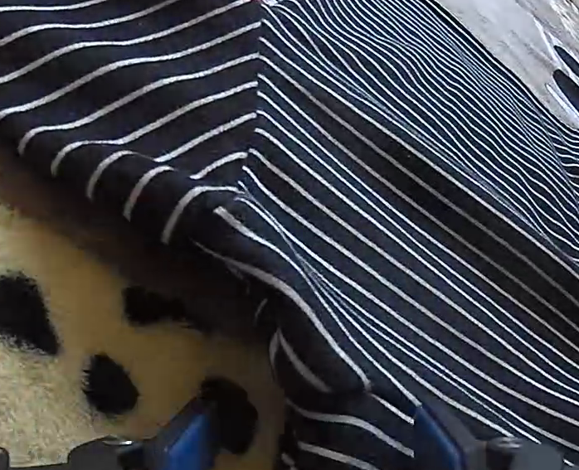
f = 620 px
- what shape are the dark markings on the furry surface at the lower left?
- irregular rounded blotches
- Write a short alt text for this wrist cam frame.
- A dark fabric with thin white stripes lies folded over a tan, black-spotted furry surface.
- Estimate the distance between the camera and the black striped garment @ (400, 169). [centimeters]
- ~24.6 cm.
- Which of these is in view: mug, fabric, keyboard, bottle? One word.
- Fabric
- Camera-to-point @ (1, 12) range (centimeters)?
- ~17.1 cm.
